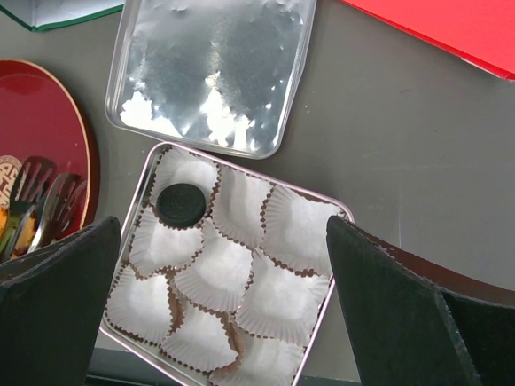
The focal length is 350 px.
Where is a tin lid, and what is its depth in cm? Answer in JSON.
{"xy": [214, 33], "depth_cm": 33.7}
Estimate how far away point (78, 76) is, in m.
0.411
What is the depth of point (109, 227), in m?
0.135
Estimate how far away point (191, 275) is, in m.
0.314
